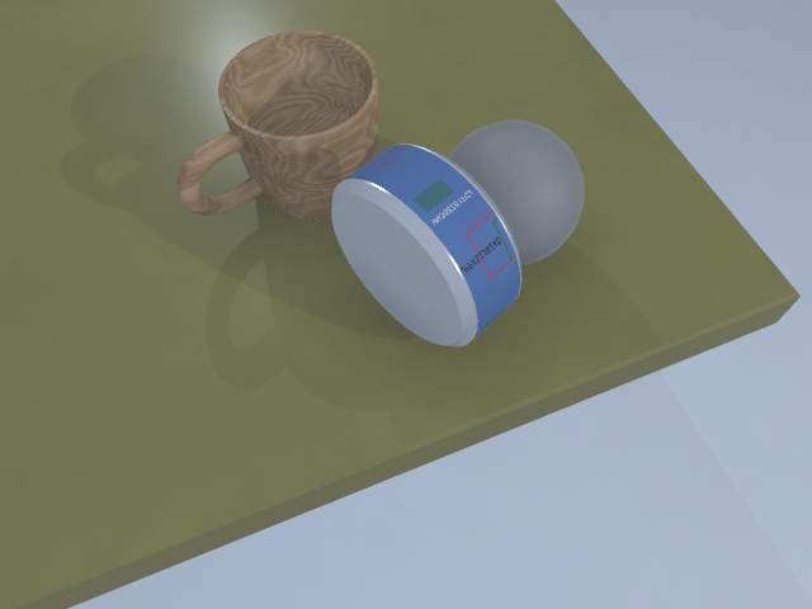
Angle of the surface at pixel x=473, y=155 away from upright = 54°
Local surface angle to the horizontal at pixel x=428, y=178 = 1°
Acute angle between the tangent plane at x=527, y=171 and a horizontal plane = 23°
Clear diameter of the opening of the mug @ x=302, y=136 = 6.9 cm
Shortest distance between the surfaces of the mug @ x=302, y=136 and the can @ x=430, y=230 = 2.0 cm
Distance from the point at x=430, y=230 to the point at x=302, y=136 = 9.0 cm
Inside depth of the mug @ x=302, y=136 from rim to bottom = 5.2 cm
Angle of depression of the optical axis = 59°
